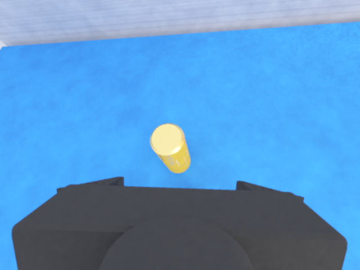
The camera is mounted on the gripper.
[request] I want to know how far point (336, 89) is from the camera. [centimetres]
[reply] 40.6 centimetres
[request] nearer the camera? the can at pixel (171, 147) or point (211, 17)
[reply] the can at pixel (171, 147)
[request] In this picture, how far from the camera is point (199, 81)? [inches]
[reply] 18.3 inches
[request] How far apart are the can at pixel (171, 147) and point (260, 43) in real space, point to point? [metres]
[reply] 0.427 metres
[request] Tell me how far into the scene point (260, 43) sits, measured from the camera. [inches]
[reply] 19.3 inches
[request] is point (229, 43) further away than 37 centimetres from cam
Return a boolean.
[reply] true
